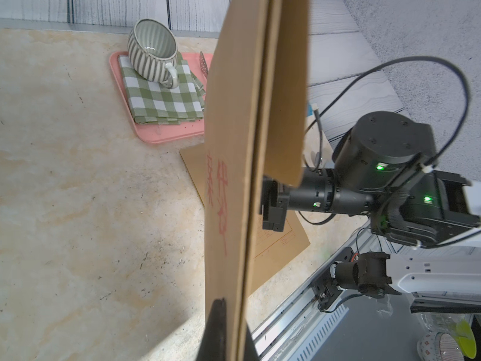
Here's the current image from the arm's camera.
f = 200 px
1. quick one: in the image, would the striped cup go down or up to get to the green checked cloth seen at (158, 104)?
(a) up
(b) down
(b)
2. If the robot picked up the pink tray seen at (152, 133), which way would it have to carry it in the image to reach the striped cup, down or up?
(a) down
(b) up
(b)
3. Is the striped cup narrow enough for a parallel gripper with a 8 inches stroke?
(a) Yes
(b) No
(a)
